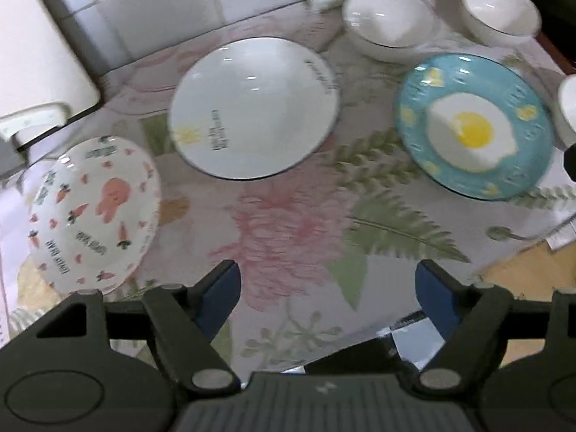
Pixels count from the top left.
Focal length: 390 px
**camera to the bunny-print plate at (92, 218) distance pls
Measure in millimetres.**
419 millimetres

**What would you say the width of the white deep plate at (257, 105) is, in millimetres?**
200 millimetres

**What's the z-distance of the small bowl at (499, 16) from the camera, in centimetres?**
51.0 centimetres

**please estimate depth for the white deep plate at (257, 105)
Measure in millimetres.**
454 millimetres

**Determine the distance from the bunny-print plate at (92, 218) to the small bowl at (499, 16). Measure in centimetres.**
63.1 centimetres

